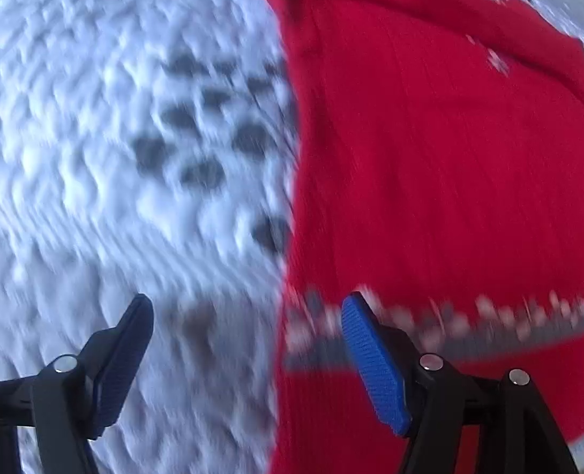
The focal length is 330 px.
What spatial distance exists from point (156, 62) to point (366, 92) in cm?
12.8

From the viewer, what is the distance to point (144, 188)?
14.2 centimetres

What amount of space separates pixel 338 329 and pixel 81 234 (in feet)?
0.415

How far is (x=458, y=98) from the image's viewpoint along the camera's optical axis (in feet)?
0.673

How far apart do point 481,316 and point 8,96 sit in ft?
1.027

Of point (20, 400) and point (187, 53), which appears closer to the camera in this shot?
point (20, 400)

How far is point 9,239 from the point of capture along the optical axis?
0.119 metres

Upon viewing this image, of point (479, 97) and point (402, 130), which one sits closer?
point (402, 130)

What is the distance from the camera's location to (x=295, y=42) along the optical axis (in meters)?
0.185

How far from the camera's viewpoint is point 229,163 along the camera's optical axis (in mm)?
155

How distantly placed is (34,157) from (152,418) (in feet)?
0.474

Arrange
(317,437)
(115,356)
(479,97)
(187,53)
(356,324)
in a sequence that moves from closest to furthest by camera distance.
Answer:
(115,356) → (356,324) → (317,437) → (187,53) → (479,97)

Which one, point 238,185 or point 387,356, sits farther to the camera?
point 238,185

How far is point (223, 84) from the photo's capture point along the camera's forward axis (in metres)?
0.168

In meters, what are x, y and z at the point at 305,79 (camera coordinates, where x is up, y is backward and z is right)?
(0.092, -0.178, 0.010)

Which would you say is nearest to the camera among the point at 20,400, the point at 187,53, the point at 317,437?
the point at 20,400

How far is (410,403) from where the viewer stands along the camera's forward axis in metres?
0.071

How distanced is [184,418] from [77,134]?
0.494 ft

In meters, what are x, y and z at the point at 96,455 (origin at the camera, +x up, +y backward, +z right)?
(-0.106, -0.109, -0.085)

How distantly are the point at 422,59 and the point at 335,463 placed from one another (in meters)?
0.263

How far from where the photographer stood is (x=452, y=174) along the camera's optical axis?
183mm

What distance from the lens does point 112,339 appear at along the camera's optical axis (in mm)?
81

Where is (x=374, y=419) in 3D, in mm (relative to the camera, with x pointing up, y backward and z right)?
(-88, -139, 42)
